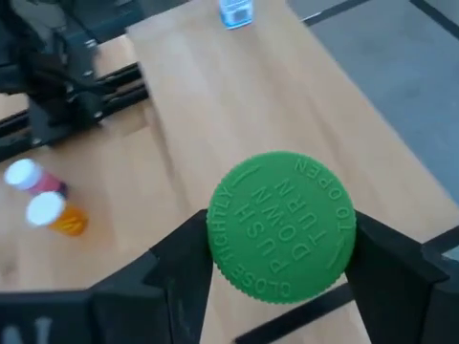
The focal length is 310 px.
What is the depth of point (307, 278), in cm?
8.2
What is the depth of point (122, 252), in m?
0.415
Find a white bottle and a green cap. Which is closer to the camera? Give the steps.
White bottle: at (233, 18), depth ≈ 35.6 cm
Green cap: at (282, 214), depth ≈ 8.6 cm
Depths: 8.6 < 35.6
Answer: green cap
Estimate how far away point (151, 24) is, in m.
0.393
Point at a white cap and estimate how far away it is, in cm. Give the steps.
Location: (46, 206)
Edges: (30, 223), (59, 194)
Size in pixels = sqrt((59 - 30)^2 + (223 - 194)^2) = 41 px
Actual size ≈ 4.8 cm
Distance from the camera = focal length * actual size / size in pixels = 310 * 4.8 / 41 = 36.3 cm
